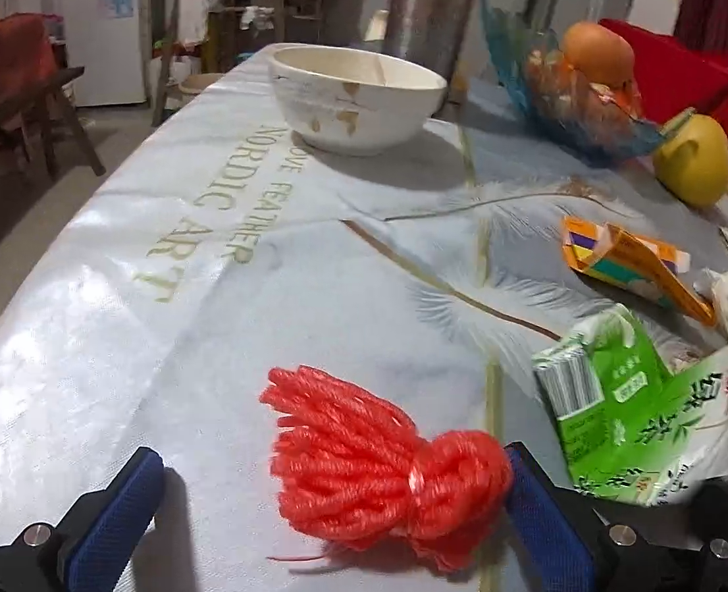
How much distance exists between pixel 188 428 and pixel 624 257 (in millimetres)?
221

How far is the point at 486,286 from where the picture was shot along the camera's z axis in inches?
7.51

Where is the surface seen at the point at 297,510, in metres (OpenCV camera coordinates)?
(-0.015, 0.051, 0.086)

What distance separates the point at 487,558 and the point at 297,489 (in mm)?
66

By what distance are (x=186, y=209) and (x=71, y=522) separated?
16.3 cm

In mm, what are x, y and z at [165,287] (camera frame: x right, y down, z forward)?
(-81, -5, 152)

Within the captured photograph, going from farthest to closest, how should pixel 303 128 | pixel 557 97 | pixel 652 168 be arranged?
pixel 652 168
pixel 557 97
pixel 303 128

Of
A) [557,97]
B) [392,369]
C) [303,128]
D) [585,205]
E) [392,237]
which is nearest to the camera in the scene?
[392,369]

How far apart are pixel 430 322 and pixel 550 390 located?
2.26 inches

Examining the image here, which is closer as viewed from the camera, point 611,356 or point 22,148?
point 611,356

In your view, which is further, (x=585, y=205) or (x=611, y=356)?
(x=585, y=205)

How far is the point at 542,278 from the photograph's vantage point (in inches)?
8.14

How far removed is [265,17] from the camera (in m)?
1.489

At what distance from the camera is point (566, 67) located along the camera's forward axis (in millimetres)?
337

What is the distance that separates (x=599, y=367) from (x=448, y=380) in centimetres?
6.7

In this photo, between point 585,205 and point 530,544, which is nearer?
point 530,544

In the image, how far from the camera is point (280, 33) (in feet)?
5.044

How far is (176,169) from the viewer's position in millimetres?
215

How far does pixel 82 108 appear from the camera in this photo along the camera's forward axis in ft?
6.124

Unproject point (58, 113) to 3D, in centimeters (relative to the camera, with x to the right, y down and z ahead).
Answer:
(-134.6, -87.7, 131.3)

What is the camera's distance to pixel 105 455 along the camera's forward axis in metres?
0.101

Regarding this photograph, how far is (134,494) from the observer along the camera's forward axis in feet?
0.260

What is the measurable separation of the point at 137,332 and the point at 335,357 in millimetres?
76
